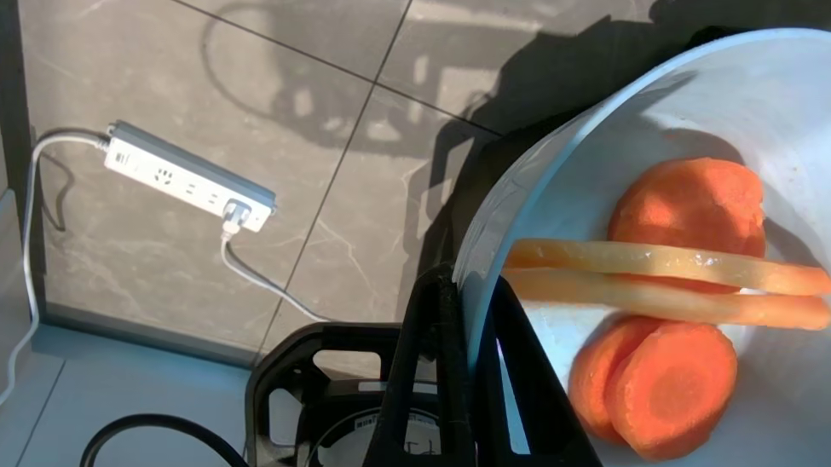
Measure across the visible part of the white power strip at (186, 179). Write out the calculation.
Physical size ≈ 6.7 cm
Edge pixels: (178, 199), (197, 157)
Apparent size = √((197 - 178)² + (199 - 157)²) = 46 px
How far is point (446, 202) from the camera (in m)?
0.813
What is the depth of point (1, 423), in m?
0.868
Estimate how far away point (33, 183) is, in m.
0.785
